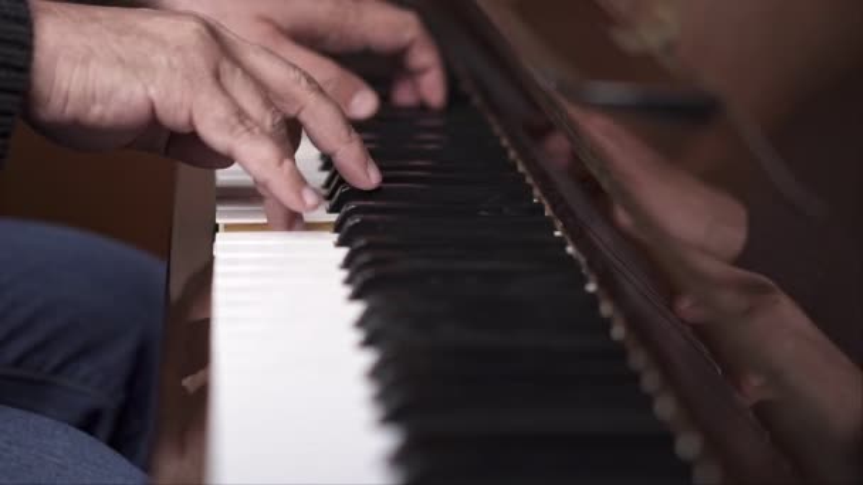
Query: Nearer to camera: the black piano key seen at 442,224, or the surface at 95,413?
Result: the black piano key seen at 442,224
Query: In this photo, does the surface at 50,58 lie less than 17 inches from the point the shot was taken from? Return a boolean.
Result: false
Query: Find the distance between the surface at 50,58 and the black piano key seen at 442,224.
Result: 7 inches
Query: The surface at 10,298: more than 22 inches from the lens or not? Return a boolean.
Result: true
Query: Report the point-to-point distance between the surface at 711,16 and the surface at 95,413.
Result: 15 inches
Query: Depth to the surface at 711,16, please.
Result: 34 inches
